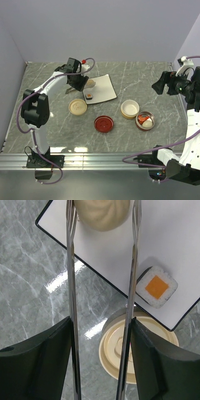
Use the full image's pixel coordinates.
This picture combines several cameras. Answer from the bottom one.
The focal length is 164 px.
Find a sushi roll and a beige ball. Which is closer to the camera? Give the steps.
Sushi roll: at (157, 286), depth ≈ 19.0 cm
Beige ball: at (101, 212), depth ≈ 16.0 cm
Compare the depths: 16.0 < 19.0
Closer to the camera: beige ball
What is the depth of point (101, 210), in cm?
15.9
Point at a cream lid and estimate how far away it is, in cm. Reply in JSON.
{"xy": [155, 327], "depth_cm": 23.5}
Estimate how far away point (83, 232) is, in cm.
19.0
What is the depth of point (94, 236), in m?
0.193
